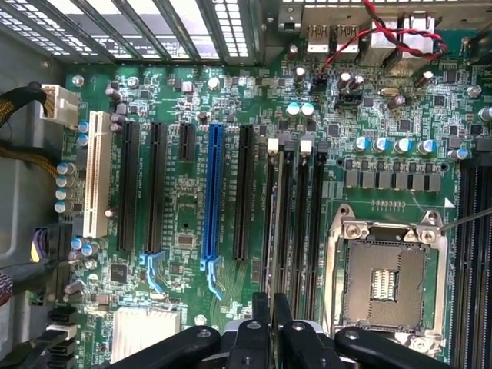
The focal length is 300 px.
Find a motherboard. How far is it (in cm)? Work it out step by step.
Location: (224, 184)
Opposite edges: (57, 204), (459, 196)
Apparent span = √((459 − 57)² + (204 − 196)²) = 402 px
Actual span ≈ 27.2 cm
Distance = focal length × actual span / apparent span = 300 × 27.2 / 402 = 20.3 cm
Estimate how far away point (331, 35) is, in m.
0.195
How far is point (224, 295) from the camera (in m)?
0.210
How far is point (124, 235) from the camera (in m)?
0.206
